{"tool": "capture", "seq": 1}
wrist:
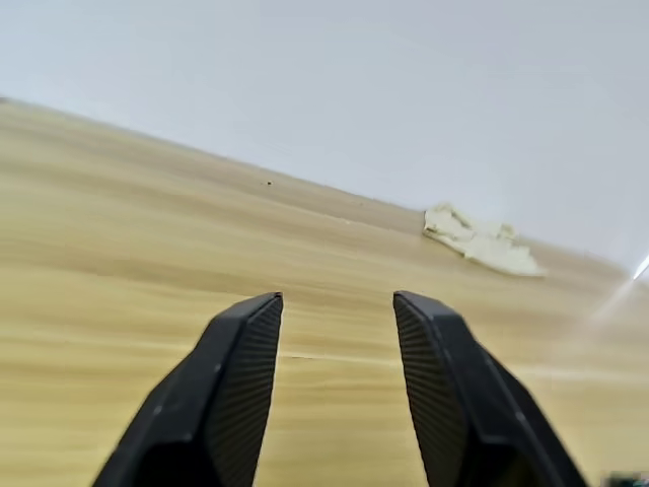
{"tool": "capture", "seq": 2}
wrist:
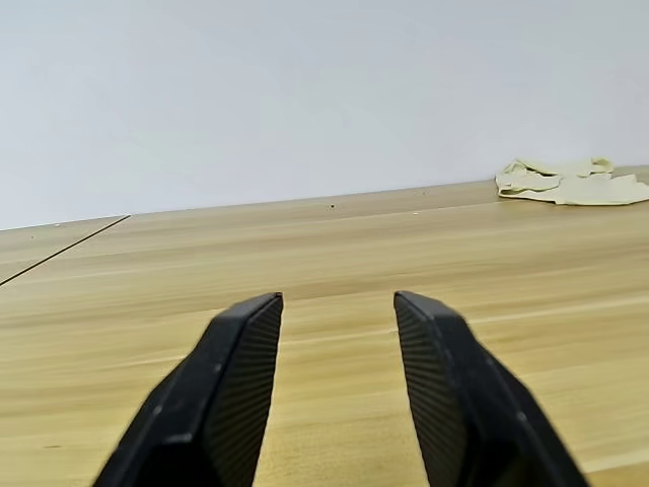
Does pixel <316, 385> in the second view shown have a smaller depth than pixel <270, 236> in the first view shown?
yes
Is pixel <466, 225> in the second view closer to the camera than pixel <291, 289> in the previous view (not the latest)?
no
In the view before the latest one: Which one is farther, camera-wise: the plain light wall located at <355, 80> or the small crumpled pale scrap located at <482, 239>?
small crumpled pale scrap
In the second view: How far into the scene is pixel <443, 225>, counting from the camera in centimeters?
44.5
